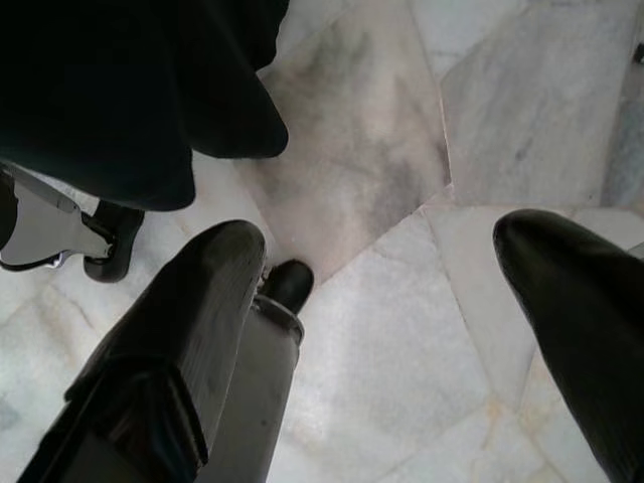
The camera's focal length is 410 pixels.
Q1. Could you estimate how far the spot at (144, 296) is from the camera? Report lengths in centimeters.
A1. 8.3cm

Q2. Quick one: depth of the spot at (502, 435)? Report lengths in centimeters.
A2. 67.2cm

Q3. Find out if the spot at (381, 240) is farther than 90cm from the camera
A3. no

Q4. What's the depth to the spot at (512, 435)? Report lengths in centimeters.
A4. 67.2cm

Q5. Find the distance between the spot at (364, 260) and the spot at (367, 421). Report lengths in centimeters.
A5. 26.8cm

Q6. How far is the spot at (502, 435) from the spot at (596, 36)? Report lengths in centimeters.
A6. 65.4cm

